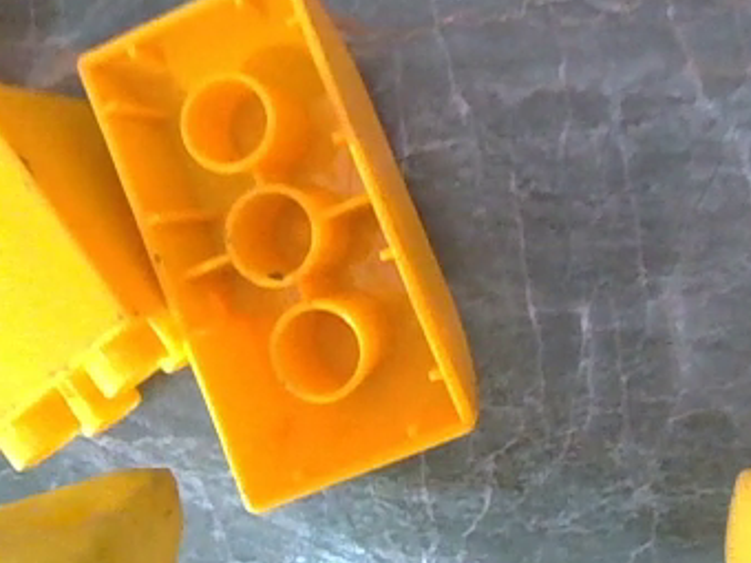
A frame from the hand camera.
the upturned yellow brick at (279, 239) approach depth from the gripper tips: 0.034 metres
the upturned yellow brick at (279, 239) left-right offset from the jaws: Left: 0.024 metres
